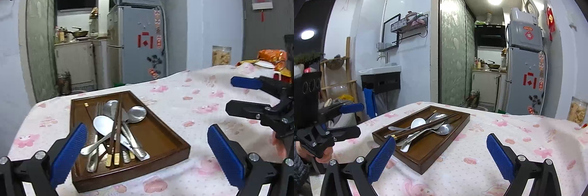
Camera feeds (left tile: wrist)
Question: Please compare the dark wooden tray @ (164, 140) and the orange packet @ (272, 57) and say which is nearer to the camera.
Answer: the dark wooden tray

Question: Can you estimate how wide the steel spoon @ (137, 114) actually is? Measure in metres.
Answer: Something like 0.041 metres.

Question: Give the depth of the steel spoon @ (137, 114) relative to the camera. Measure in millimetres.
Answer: Somewhere near 317 millimetres.

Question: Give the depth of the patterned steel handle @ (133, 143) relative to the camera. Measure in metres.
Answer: I'd say 0.225 metres.

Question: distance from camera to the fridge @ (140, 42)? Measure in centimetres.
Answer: It's roughly 113.8 centimetres from the lens.

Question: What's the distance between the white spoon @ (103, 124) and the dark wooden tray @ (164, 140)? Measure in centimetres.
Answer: I'd say 11.7 centimetres.

